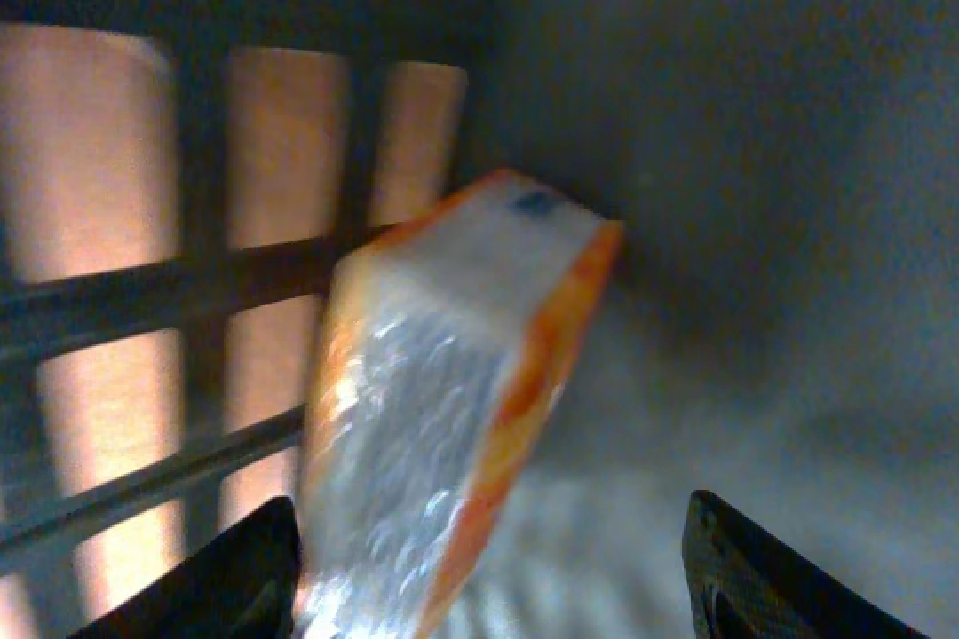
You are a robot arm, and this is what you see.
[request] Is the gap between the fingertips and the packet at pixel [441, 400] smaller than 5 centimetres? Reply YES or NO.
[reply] YES
